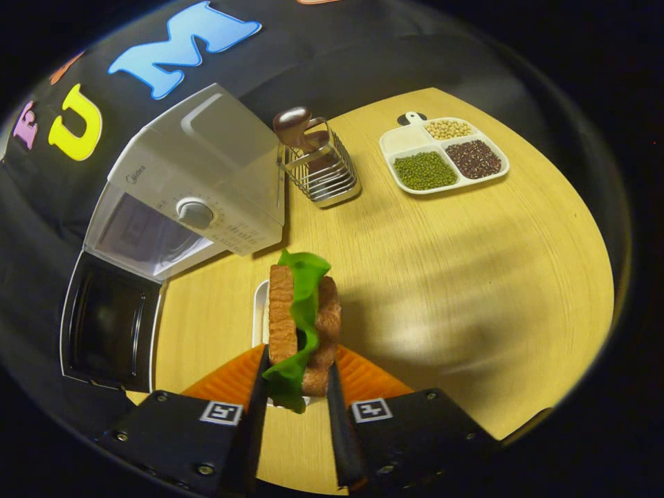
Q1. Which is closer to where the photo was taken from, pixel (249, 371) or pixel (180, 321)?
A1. pixel (249, 371)

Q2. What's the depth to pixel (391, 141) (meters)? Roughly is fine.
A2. 0.28

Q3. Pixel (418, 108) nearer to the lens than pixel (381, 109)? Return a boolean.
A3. true

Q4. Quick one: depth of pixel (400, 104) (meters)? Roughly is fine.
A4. 0.35

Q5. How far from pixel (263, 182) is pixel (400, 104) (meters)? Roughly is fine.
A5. 0.34

